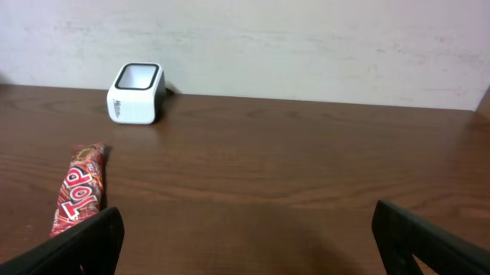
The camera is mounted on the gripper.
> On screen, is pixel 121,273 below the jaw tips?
Yes.
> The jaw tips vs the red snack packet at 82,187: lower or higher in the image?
In the image, the jaw tips appear lower than the red snack packet at 82,187.
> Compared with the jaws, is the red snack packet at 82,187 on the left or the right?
I'm going with left.
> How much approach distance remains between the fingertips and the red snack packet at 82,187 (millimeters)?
It's 176 millimeters.
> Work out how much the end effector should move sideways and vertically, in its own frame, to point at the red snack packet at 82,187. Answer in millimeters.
Go 198 millimeters left and 112 millimeters down.
